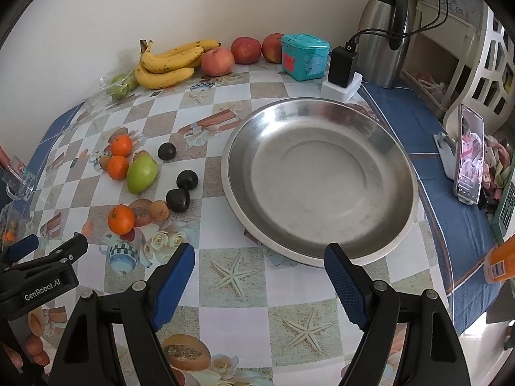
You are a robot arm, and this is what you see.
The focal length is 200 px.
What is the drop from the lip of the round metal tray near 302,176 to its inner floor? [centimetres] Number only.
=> 3.2
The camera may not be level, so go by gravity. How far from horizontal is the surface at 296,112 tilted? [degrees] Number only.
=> 58
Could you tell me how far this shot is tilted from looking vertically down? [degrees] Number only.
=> 30
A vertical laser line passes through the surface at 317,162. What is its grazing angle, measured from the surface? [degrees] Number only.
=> 89
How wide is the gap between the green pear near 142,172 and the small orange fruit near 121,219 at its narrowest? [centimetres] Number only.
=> 2.6
